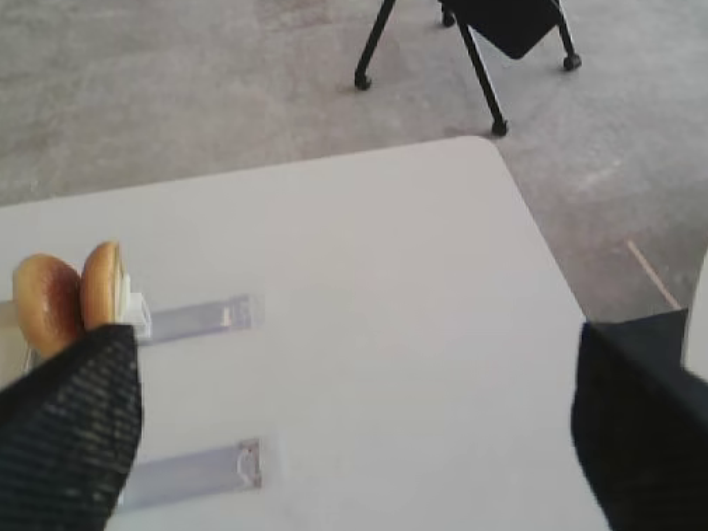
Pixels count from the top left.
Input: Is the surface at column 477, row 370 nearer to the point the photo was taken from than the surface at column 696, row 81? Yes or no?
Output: Yes
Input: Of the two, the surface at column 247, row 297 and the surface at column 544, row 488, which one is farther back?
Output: The surface at column 247, row 297
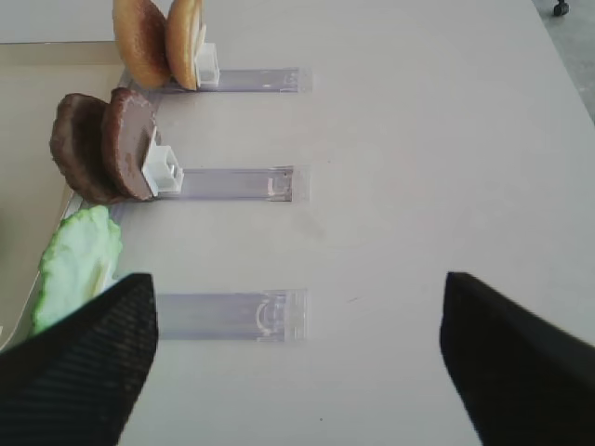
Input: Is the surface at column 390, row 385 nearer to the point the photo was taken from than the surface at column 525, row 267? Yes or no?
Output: Yes
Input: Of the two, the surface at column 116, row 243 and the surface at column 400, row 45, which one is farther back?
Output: The surface at column 400, row 45
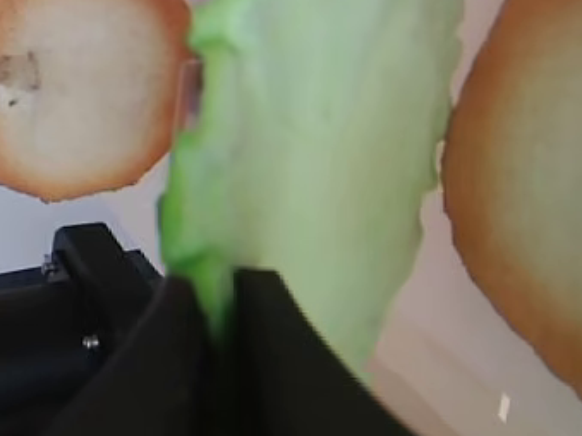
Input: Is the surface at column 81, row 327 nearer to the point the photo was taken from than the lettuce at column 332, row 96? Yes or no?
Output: No
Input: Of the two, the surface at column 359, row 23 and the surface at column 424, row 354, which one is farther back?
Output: The surface at column 424, row 354
